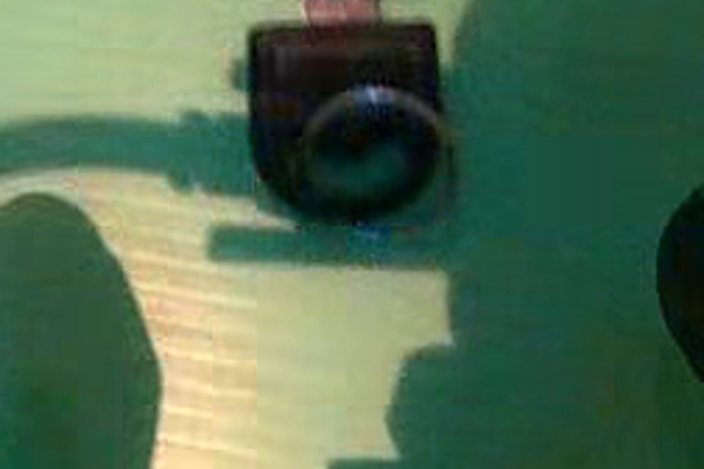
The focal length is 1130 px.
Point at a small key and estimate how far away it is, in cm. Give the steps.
Position in the image: (347, 82)
Edges: (249, 45), (432, 26)
Size in the image = sqrt((432 - 249)^2 + (45 - 26)^2) = 184 px
Physical size ≈ 1.9 cm
Depth = focal length * physical size / size in the image = 1130 * 1.9 / 184 = 11.7 cm
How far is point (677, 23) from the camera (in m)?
0.120
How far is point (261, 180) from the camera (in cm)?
11.9
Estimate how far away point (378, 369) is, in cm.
11.4
